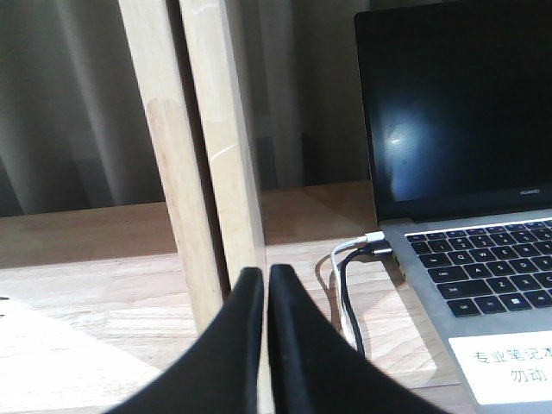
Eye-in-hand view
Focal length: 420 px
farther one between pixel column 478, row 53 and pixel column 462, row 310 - Pixel column 478, row 53.
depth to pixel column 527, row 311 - 30.0 centimetres.
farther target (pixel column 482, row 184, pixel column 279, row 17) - Pixel column 279, row 17.
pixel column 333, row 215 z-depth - 47.7 centimetres.
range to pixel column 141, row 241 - 47.4 centimetres.
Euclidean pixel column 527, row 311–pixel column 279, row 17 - 41.4 centimetres.
